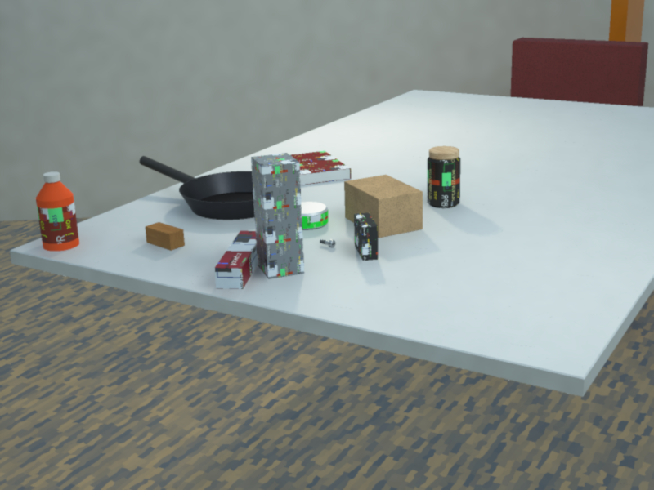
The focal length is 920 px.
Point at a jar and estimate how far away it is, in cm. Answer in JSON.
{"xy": [443, 177], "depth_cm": 189.8}
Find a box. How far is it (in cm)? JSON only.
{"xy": [365, 236], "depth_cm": 164.0}
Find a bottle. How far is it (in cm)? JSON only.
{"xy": [56, 215], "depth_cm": 173.3}
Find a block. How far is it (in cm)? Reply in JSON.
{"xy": [164, 236], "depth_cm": 173.8}
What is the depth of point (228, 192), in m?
2.073
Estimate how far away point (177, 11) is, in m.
4.590
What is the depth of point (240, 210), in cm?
188.2
